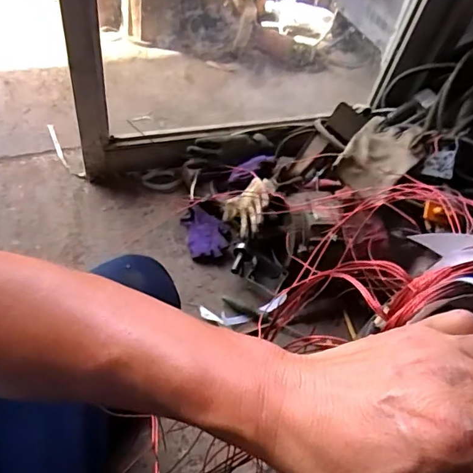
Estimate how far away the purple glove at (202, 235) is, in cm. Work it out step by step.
Endpoints: (197, 205), (211, 258)
Physical size ≈ 12.2 cm
Size in the image = √((211 - 197)² + (258 - 205)²) = 55 px
Focal length ≈ 480 px
Distance = focal length × physical size / size in the image = 480 × 12.2 / 55 = 106.5 cm
